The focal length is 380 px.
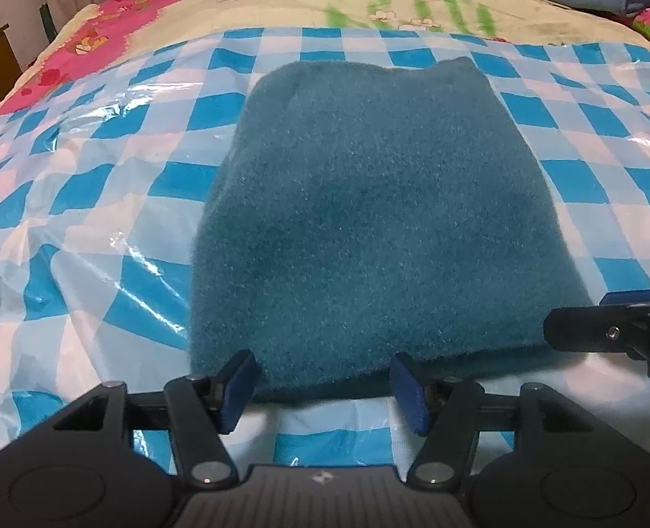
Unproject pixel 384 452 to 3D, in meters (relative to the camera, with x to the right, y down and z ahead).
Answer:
(0.026, 0.083, 0.151)

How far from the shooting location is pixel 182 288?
8.37 inches

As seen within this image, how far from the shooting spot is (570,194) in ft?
0.859

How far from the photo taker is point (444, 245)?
0.179m

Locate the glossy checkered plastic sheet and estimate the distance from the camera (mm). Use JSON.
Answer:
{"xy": [64, 224], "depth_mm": 240}

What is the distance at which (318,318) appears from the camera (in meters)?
0.169

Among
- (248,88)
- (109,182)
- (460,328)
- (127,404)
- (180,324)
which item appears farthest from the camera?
(248,88)

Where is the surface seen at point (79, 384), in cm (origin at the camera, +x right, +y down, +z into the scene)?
(-14.0, 6.8, 17.6)

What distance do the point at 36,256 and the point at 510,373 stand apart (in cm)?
32.5

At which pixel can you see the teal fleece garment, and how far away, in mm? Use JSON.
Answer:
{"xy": [370, 224], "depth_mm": 185}

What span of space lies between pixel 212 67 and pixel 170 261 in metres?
0.282

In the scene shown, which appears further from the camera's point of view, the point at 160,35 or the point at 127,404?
the point at 160,35

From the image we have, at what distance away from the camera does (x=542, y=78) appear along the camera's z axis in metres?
0.384

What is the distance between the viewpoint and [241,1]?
24.65 inches

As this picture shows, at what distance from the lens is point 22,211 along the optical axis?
269 millimetres

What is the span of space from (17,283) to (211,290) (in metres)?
0.187

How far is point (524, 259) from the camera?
0.573 feet

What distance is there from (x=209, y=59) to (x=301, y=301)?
0.369m
